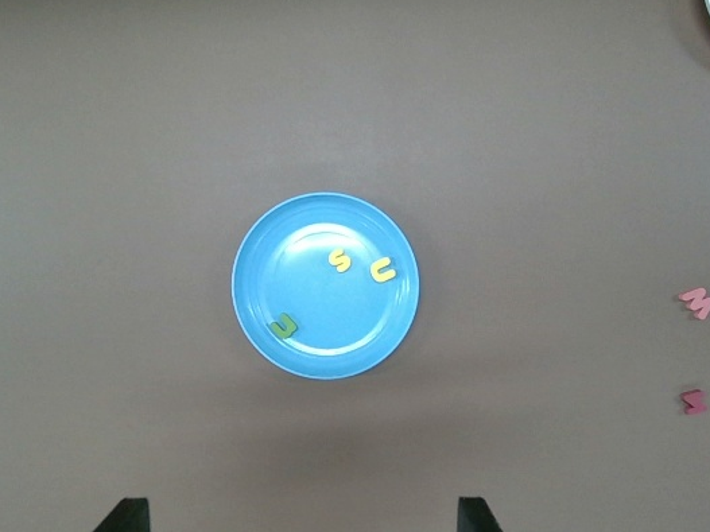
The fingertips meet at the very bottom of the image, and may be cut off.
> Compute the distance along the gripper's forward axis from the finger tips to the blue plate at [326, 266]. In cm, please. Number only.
41.3
